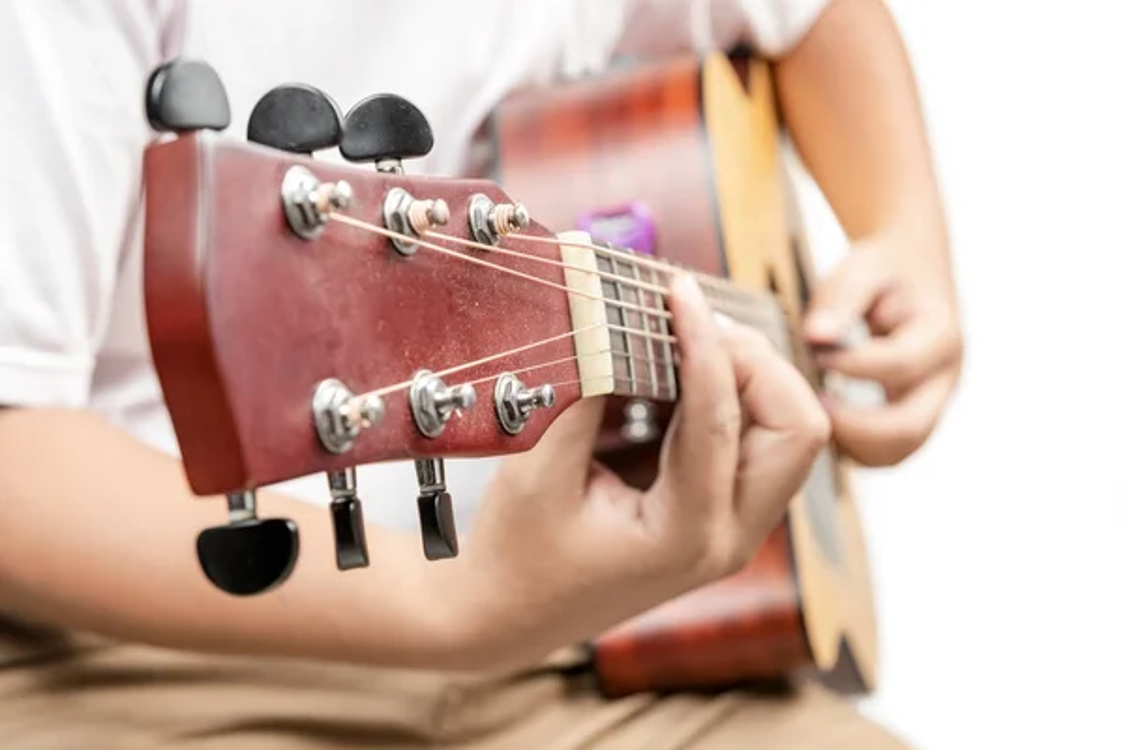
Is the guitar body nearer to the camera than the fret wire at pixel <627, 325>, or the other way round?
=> the fret wire
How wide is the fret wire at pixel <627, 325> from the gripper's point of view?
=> 0.3 centimetres
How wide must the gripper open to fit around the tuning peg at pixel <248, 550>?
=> 2.6 centimetres
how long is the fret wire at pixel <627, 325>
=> 4.9 centimetres
